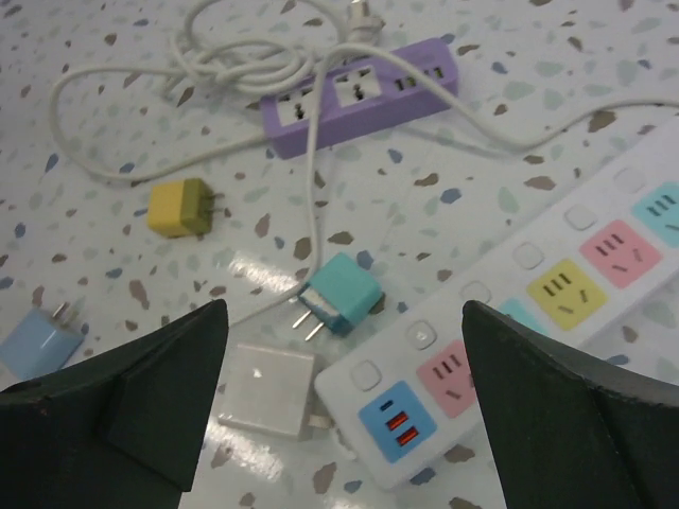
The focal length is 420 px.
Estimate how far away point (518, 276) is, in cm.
25.6
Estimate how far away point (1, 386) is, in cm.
32.9
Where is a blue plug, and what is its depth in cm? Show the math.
Location: (343, 292)
Edges: (310, 279), (355, 325)
Apparent span = sqrt((355 - 310)^2 + (325 - 279)^2) = 64 px
Physical span ≈ 4.4 cm
Depth = focal length * physical span / apparent span = 420 * 4.4 / 64 = 28.9 cm
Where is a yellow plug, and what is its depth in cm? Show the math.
Location: (180, 206)
Edges: (149, 207), (211, 207)
Apparent span = 211 - 149 = 62 px
Physical span ≈ 4.8 cm
Depth = focal length * physical span / apparent span = 420 * 4.8 / 62 = 32.5 cm
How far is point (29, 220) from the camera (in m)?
0.385
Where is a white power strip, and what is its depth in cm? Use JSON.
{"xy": [590, 259], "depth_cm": 25.2}
